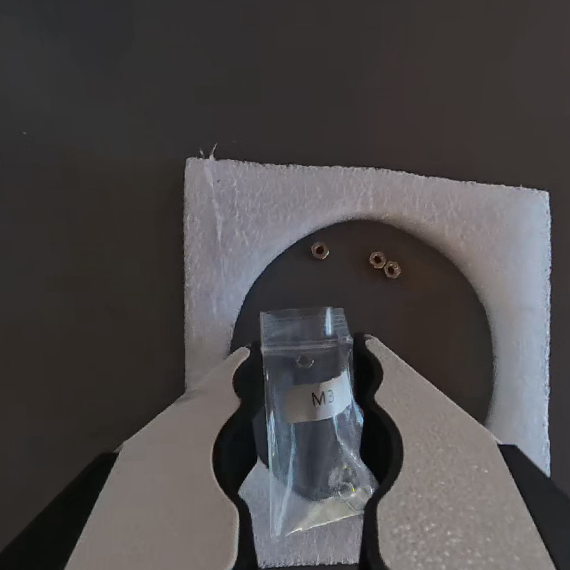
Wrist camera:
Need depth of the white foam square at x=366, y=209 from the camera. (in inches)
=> 6.8 inches from the camera.
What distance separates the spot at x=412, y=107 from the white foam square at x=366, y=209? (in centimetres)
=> Approximately 4.1 centimetres.
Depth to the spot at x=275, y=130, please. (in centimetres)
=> About 17.6 centimetres.
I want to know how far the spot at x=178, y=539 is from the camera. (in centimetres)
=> Close to 7.2 centimetres.
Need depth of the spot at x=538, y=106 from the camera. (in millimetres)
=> The camera is 193 millimetres from the spot at x=538, y=106.
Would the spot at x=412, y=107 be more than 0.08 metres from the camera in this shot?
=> Yes
